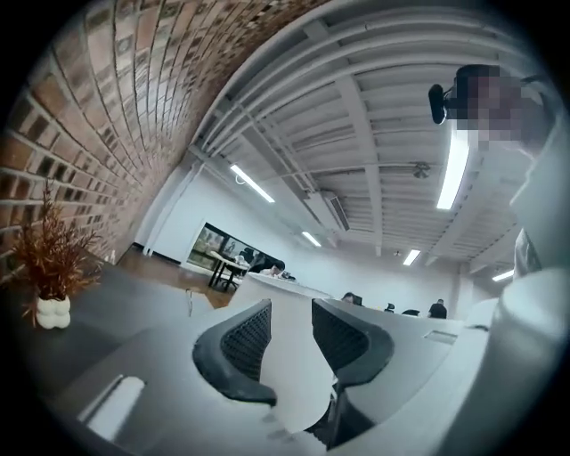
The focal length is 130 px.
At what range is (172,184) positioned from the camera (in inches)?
98.98

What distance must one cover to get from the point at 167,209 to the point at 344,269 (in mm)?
5494

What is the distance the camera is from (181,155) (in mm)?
2064

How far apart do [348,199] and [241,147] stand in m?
2.63

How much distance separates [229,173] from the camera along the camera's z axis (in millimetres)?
2961

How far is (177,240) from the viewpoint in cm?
277.4

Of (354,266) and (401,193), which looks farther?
(354,266)

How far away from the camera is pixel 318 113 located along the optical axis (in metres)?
1.45

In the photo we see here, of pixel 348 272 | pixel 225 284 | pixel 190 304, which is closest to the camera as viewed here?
pixel 190 304

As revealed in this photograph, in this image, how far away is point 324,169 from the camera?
1.90 metres

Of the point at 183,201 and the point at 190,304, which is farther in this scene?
the point at 183,201

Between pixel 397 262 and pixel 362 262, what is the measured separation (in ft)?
3.99

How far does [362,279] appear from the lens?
161.28 inches

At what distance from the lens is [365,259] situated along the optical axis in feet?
14.31

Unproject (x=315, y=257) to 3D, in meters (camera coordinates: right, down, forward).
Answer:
(1.072, 1.139, 5.319)

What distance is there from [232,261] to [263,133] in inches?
111.49

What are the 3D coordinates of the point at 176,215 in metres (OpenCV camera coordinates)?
(-2.713, -0.355, 2.684)

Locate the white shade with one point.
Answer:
(287, 303)
